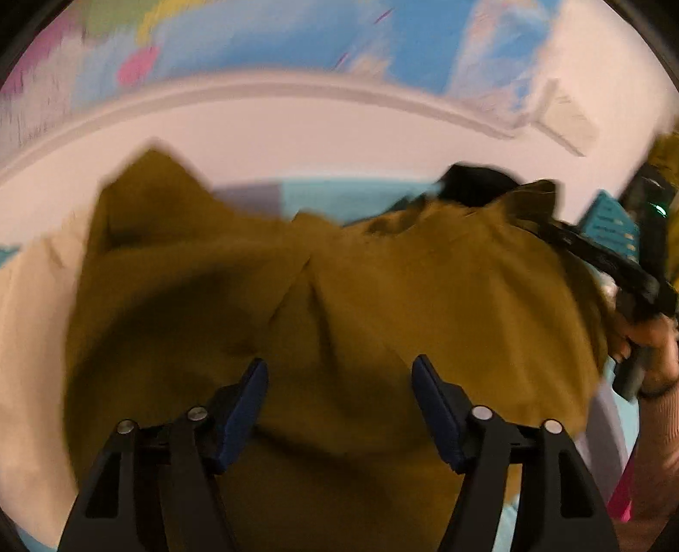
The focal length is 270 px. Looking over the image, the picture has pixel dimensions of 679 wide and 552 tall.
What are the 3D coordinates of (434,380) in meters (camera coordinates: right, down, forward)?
(0.038, 0.041, 0.094)

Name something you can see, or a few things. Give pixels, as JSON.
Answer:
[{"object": "large mustard-yellow garment", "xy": [381, 290]}, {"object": "beige cloth", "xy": [31, 325]}, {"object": "teal basket", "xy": [614, 225]}]

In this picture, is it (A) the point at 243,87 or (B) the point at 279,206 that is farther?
(B) the point at 279,206

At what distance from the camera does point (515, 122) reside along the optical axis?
0.25m

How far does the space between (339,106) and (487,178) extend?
0.657ft

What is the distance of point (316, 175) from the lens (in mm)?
245

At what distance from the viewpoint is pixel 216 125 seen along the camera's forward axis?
6.58 inches

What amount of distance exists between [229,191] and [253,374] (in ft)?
0.60

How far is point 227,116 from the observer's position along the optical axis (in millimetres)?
165

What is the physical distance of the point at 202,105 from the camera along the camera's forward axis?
148mm

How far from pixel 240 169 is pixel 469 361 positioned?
22.7 centimetres

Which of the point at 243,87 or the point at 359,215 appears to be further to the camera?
the point at 359,215

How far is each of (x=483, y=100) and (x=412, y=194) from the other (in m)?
0.15

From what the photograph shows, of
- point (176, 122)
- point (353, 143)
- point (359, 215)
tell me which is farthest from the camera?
point (359, 215)

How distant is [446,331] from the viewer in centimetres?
14.5

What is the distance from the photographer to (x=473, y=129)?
0.818ft

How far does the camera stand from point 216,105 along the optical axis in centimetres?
15.3

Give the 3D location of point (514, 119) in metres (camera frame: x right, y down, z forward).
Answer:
(0.226, -0.207, 0.244)
